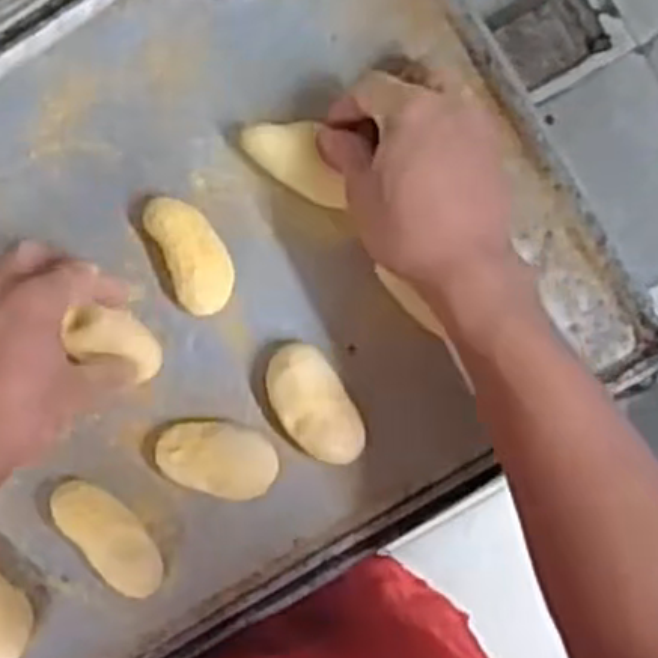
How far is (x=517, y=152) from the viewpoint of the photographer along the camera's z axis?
0.58 meters

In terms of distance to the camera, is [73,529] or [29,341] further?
[73,529]

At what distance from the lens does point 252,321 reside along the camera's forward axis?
0.59 meters

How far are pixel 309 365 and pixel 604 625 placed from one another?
195mm

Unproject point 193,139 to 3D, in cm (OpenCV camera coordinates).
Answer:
(-7.5, -10.4, 58.7)

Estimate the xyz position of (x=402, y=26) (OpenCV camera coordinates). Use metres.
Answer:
(0.039, -0.162, 0.592)

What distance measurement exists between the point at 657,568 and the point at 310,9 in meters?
0.34

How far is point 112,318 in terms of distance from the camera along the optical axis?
54.9cm

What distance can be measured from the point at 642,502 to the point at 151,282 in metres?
0.28

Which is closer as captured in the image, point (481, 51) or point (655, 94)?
point (481, 51)

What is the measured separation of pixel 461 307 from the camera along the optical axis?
48.3 cm

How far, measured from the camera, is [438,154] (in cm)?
50.6

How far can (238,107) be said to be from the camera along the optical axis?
0.59 metres

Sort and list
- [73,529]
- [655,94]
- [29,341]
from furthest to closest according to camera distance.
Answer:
[655,94] → [73,529] → [29,341]

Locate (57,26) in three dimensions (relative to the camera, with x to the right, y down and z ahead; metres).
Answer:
(-0.148, -0.165, 0.580)

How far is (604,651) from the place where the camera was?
1.483 feet

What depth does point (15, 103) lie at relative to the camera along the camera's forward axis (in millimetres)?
582

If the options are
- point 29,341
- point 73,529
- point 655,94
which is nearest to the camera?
point 29,341

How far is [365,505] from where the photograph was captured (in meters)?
0.57

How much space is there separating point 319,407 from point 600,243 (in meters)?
0.17

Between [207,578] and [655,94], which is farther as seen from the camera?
[655,94]

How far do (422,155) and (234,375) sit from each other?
0.16m

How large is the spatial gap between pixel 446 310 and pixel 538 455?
7.5 centimetres
